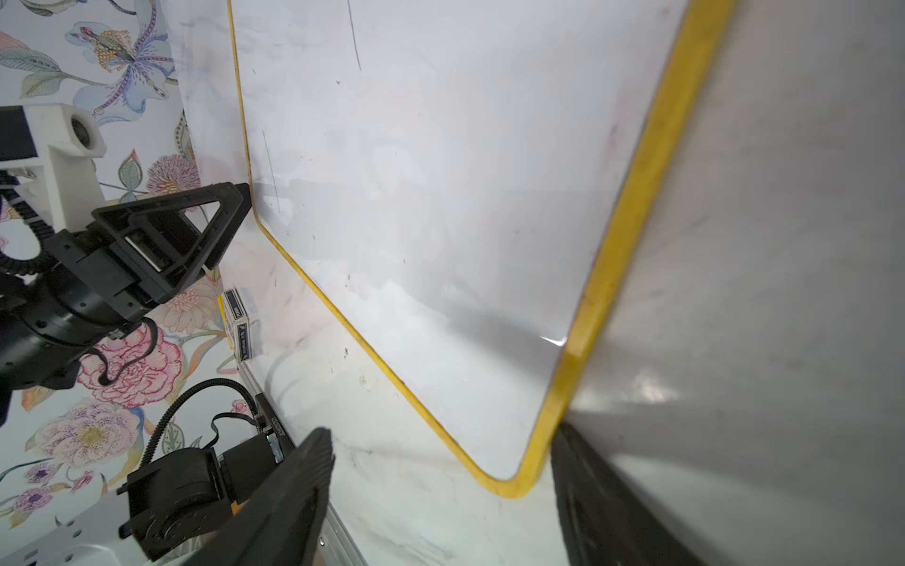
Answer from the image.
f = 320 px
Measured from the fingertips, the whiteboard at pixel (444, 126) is 9 cm away.
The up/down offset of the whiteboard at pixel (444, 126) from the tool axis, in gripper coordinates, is 8 cm up.
